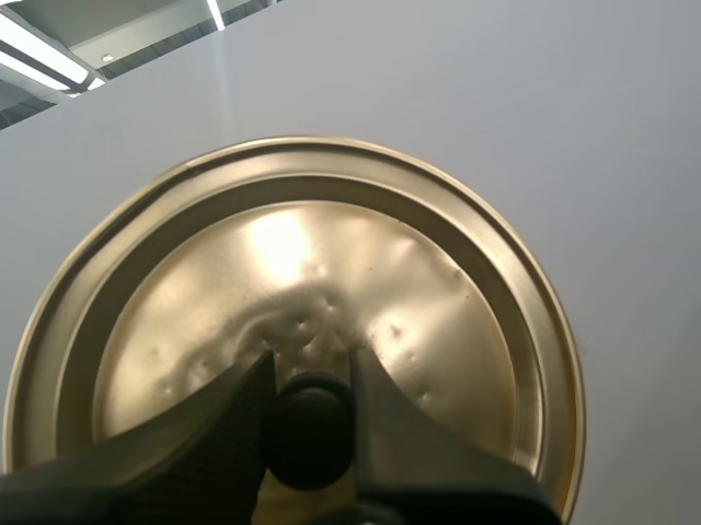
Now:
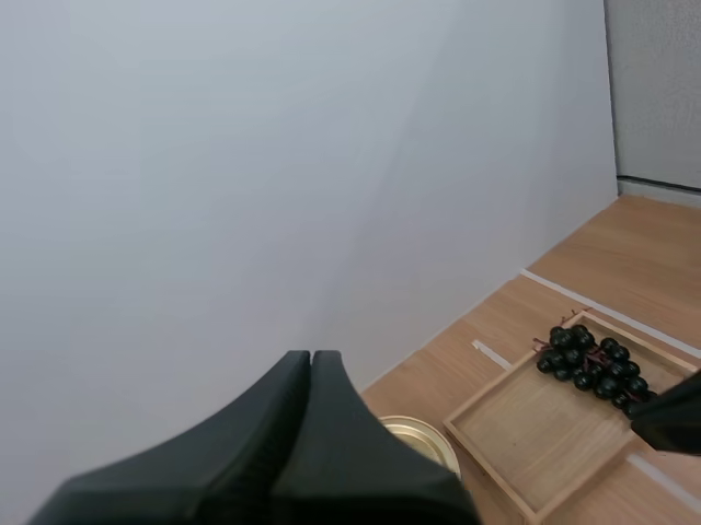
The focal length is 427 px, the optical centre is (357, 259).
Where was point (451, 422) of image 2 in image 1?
out of view
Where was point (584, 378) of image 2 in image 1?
out of view
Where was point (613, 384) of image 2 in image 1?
out of view
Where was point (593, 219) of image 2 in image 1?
out of view
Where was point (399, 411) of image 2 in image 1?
out of view
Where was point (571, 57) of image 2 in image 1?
out of view
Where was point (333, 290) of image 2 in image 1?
out of view
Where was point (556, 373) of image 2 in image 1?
out of view
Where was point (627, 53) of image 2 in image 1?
out of view
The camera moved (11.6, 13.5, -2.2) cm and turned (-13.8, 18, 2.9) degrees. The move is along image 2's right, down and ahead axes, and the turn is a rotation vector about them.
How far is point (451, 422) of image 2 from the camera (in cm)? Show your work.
Match in image 1: out of view, so can't triangulate
Depth ≈ 54.8 cm
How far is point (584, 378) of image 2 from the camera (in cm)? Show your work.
Match in image 1: out of view, so can't triangulate
Depth ≈ 50.4 cm
